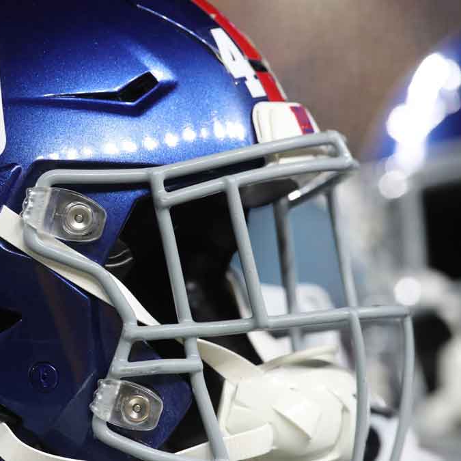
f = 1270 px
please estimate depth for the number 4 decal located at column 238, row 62 Approx. 66.4 centimetres.
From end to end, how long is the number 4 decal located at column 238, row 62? Approx. 4.4 centimetres.
